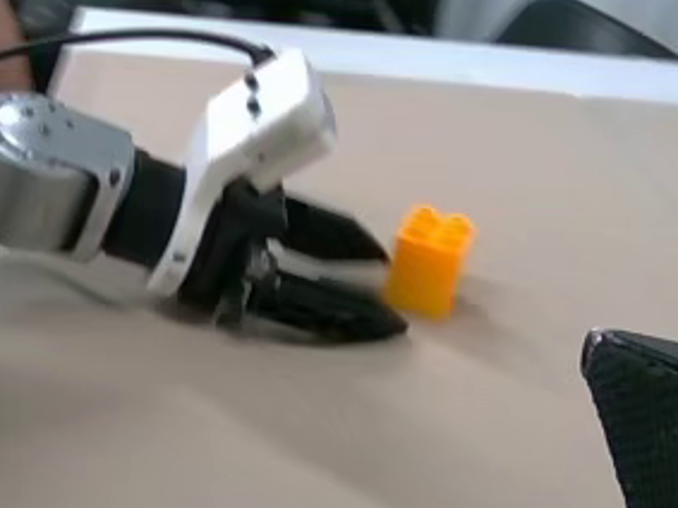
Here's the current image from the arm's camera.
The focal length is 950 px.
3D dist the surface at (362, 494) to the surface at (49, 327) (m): 0.151
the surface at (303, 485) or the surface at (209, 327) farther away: surface at (209, 327)
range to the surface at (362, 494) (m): 0.340
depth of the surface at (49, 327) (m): 0.392
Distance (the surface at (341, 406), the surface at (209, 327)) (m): 0.070
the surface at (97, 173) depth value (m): 0.359
